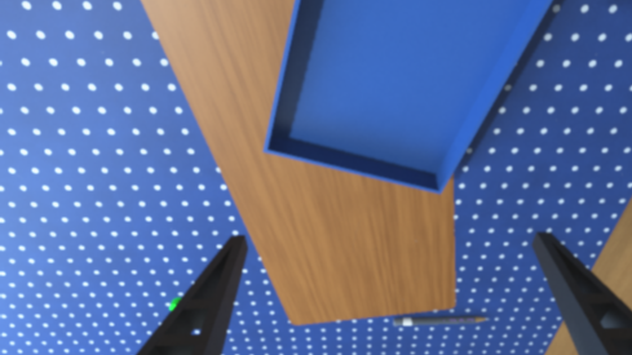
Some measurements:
For the fingers to line up with the tray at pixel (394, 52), the hand should shift 0.8 inches right.
The z-distance from the camera to the tray is 12.3 inches.
The Euclidean distance from the gripper fingertips to the spot at pixel (530, 97) is 10.9 inches.
